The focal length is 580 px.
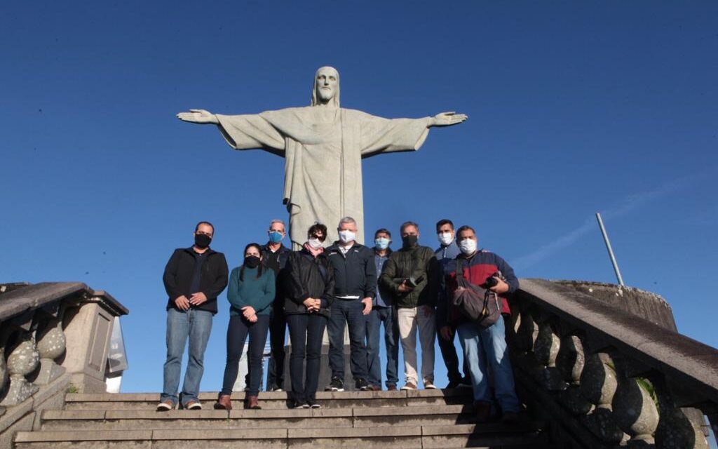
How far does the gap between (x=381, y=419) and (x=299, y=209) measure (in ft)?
17.1

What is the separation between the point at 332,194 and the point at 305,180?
0.54m

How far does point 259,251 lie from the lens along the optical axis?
6.31 metres

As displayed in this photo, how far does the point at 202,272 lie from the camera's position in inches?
235

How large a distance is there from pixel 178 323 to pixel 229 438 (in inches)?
57.8

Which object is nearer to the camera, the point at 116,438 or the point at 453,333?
the point at 116,438

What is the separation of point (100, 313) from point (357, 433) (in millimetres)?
3457

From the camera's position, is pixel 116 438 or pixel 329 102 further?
pixel 329 102

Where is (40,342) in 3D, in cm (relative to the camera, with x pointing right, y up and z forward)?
(-314, -116, 575)

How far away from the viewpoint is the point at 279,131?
34.2 ft

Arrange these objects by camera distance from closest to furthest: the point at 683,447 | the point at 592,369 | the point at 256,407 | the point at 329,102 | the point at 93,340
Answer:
the point at 683,447, the point at 592,369, the point at 256,407, the point at 93,340, the point at 329,102

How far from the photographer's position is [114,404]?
18.3 feet

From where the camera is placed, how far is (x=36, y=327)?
5.62m

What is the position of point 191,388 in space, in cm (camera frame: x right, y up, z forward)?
(-157, -153, 546)

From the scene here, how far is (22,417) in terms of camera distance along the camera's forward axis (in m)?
4.90

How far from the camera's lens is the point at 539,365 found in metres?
5.17

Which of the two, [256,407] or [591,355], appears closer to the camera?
[591,355]

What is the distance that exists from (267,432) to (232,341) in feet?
4.02

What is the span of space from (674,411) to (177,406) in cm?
416

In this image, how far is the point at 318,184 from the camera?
9945mm

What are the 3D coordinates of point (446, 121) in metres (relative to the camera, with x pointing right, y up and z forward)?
(1.54, 1.82, 10.34)

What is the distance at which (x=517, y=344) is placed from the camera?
18.6ft

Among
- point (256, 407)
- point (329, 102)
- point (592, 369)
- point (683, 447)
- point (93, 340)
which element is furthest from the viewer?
point (329, 102)
